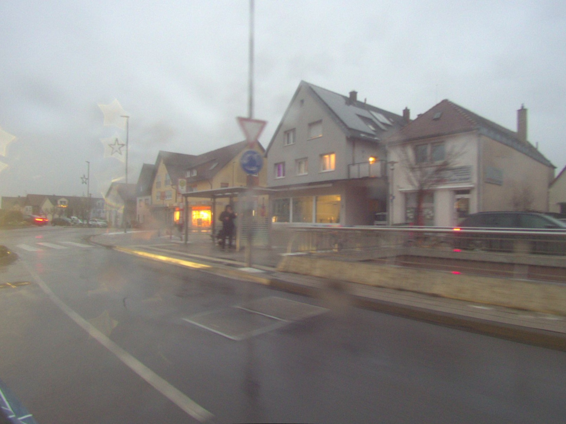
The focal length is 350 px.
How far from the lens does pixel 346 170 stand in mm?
25929

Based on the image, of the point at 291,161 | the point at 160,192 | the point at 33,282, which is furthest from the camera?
the point at 160,192

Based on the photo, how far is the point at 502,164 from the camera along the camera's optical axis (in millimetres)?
21784

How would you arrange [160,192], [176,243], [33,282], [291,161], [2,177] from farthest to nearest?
[160,192], [291,161], [176,243], [2,177], [33,282]

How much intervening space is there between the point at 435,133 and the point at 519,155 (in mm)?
7216

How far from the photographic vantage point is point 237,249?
551 inches

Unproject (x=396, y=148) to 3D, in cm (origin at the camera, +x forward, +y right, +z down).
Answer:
(2369, 754, -410)

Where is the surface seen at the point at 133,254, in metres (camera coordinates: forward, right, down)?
(13.16, -5.64, 1.56)

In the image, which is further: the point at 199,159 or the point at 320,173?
the point at 199,159

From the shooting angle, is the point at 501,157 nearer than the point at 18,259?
No

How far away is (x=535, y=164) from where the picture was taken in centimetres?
2706

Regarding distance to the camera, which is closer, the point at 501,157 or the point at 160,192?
the point at 501,157

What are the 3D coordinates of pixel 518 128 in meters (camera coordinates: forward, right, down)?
(27.82, 18.30, -6.36)

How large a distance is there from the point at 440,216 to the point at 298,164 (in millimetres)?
13108

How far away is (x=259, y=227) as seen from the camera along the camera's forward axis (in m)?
13.9

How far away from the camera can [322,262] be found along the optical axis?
741cm

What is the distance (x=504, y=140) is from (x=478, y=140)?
10.8ft

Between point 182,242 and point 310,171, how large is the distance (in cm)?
1482

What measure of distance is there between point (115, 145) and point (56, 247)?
11071 mm

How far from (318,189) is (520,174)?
1386 cm

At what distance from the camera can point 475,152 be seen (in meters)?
20.2

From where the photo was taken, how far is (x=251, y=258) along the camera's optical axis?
11.0 m

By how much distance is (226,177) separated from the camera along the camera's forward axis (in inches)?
1802
